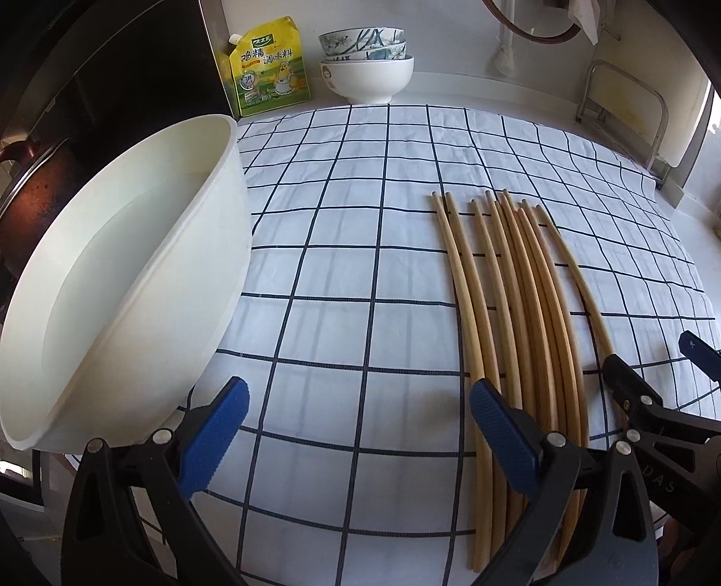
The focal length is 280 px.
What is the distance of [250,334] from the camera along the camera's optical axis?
14.4 centimetres

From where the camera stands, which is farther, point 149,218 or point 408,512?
point 149,218

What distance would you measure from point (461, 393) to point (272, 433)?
9.0 centimetres

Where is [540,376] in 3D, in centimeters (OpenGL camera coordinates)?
(9.0, -3.7, -11.3)

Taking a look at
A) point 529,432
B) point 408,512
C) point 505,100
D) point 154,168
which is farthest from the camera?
point 505,100

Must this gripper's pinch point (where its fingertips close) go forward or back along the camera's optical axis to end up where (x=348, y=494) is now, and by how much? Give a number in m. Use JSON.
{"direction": "back", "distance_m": 0.033}

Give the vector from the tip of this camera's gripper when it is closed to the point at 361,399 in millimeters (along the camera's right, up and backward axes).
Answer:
(1, -10, 9)

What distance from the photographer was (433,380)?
0.403ft

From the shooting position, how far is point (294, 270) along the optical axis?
0.166 metres

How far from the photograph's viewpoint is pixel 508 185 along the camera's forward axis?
0.200 metres

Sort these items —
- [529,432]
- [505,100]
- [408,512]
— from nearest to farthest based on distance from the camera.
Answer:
1. [529,432]
2. [408,512]
3. [505,100]

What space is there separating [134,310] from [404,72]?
39.2 centimetres

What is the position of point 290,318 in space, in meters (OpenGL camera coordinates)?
(-0.038, -0.009, -0.148)

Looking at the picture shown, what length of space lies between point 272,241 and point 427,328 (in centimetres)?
11.8

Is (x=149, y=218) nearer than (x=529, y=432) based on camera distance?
No

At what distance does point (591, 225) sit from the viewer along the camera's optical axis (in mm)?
172

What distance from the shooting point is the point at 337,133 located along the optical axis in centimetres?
26.3

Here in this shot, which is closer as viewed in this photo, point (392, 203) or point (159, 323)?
point (159, 323)

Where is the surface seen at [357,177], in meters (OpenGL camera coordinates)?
(-0.003, 0.104, -0.213)

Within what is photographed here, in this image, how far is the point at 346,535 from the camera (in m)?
0.086

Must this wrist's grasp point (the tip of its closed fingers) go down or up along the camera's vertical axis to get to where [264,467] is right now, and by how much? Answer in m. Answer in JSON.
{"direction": "down", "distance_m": 0.041}

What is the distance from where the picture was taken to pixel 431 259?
161mm

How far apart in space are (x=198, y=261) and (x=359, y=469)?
0.109 meters

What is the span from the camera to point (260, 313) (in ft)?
0.497

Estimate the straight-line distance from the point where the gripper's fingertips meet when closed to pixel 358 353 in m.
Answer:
0.010

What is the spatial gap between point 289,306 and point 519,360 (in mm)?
128

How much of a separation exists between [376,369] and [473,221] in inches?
4.89
